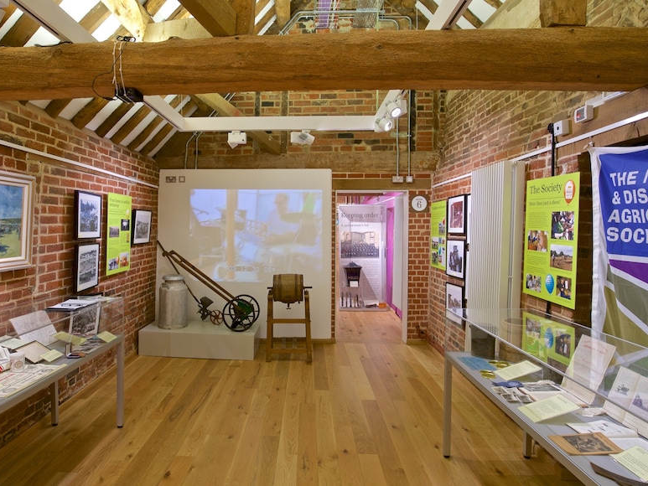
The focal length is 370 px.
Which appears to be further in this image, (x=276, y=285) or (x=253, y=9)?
(x=276, y=285)

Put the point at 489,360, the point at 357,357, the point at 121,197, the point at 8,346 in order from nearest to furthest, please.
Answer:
the point at 8,346 < the point at 489,360 < the point at 121,197 < the point at 357,357

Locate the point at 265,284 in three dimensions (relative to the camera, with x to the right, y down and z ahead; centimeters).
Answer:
(-88, 61, 540)

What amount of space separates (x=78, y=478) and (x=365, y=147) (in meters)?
5.04

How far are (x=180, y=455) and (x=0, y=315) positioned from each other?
158 cm

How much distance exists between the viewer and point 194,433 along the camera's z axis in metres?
2.98

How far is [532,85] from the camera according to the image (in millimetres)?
2335

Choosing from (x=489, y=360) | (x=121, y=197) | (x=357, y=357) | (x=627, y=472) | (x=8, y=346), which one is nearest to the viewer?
(x=627, y=472)

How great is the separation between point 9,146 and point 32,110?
1.48ft

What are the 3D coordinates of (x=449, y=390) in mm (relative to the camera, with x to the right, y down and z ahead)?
(925, 1109, 2906)

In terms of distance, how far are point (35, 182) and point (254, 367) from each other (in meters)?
3.01

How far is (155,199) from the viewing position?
17.6ft

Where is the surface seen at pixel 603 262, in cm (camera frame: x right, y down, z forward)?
(180, 13, 263)

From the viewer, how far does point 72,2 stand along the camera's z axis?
8.37ft

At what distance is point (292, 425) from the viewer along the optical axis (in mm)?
3208

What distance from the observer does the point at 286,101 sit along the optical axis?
18.5ft

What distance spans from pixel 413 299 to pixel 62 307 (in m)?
4.63

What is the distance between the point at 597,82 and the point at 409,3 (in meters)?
3.33

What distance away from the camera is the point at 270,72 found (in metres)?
2.16

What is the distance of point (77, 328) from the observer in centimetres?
273

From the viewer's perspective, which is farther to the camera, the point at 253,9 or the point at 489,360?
the point at 489,360

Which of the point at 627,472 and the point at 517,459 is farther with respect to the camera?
the point at 517,459

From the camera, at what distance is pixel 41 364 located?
89.8 inches
